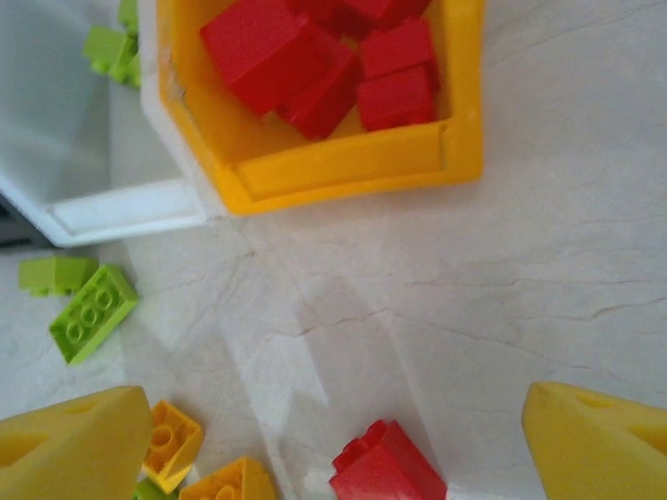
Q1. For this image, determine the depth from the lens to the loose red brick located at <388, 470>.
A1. Approximately 6.6 inches.

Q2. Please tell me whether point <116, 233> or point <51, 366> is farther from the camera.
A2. Point <51, 366>.

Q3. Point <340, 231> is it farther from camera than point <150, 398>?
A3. No.

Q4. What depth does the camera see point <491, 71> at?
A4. Approximately 7.8 inches.

